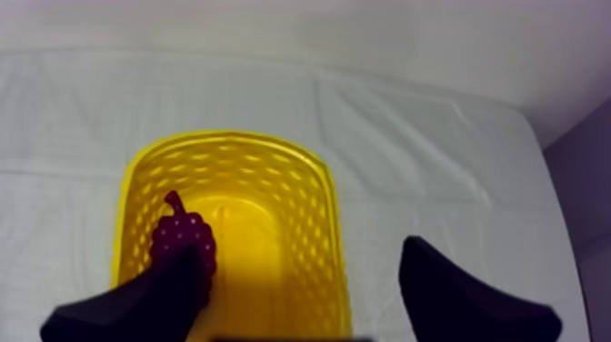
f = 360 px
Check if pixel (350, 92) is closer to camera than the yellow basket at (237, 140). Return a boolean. false
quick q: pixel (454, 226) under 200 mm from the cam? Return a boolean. false
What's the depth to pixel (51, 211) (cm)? 32.3 cm
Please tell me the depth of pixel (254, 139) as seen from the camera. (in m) 0.328 m
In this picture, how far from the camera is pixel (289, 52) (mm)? 514 mm
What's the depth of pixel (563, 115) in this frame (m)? 0.744 m
